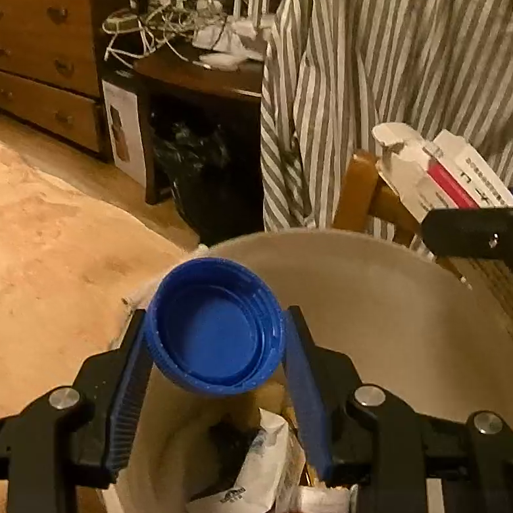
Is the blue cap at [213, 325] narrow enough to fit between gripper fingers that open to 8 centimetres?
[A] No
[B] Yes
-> B
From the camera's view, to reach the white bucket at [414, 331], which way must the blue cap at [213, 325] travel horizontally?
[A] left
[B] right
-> B
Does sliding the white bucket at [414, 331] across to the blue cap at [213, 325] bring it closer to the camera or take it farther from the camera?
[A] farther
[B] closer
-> B
